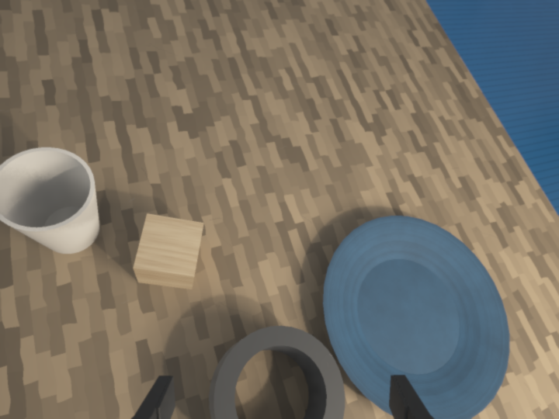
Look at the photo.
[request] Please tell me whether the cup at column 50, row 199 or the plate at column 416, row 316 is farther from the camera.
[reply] plate
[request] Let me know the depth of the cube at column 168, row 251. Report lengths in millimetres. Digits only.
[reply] 326
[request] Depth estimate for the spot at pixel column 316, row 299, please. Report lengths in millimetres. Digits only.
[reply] 394
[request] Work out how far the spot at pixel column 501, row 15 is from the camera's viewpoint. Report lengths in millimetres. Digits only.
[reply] 1904
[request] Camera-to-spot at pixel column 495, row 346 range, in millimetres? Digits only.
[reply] 401
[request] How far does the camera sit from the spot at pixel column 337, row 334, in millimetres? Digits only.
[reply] 364
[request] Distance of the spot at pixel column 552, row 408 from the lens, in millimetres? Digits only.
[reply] 408
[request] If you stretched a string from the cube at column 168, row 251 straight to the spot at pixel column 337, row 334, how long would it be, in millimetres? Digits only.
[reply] 177
